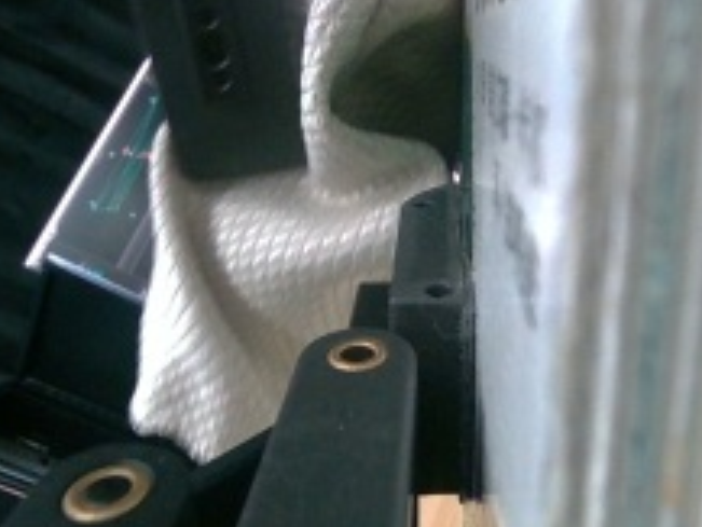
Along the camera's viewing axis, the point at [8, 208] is 1.90 meters out.
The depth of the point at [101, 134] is 1.88 meters.
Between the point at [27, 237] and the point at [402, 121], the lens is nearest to the point at [402, 121].
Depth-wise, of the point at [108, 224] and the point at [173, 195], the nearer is the point at [173, 195].
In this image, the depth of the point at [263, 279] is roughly 0.14 meters.
